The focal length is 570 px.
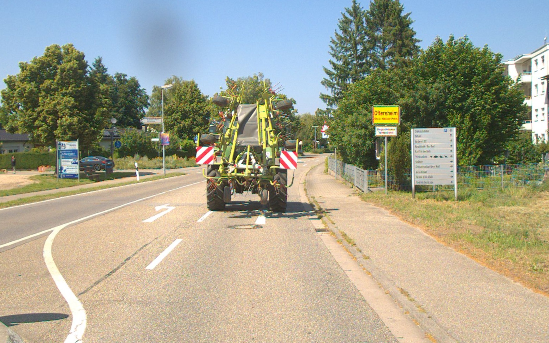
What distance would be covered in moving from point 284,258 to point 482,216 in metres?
6.85

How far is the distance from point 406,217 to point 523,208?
15.7ft

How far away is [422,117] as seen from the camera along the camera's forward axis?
2500cm

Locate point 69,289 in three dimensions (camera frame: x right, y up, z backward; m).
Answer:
(-2.38, -1.30, -6.60)

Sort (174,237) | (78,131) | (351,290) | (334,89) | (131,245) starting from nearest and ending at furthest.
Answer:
1. (351,290)
2. (131,245)
3. (174,237)
4. (78,131)
5. (334,89)

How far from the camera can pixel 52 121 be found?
4028cm

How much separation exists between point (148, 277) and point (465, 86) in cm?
1969

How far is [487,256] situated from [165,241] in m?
5.57

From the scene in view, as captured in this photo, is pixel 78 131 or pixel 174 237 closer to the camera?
pixel 174 237

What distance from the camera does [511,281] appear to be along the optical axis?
6.83 metres

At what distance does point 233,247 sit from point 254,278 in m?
2.65

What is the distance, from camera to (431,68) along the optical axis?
84.4ft

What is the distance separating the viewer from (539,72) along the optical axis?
214 feet

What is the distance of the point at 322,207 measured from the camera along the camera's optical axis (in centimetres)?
1706

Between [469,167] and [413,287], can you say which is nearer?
[413,287]

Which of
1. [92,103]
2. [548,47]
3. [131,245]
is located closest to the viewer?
[131,245]

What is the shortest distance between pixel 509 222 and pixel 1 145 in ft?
239

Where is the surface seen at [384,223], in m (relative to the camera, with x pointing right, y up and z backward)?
(2.49, -1.12, -12.99)

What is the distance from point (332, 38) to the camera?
2718 inches

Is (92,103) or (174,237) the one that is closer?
(174,237)

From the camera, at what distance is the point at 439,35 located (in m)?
25.7

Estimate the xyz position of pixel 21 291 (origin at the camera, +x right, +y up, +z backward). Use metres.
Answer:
(-2.88, -1.31, -6.48)

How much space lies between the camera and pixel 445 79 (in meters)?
25.6
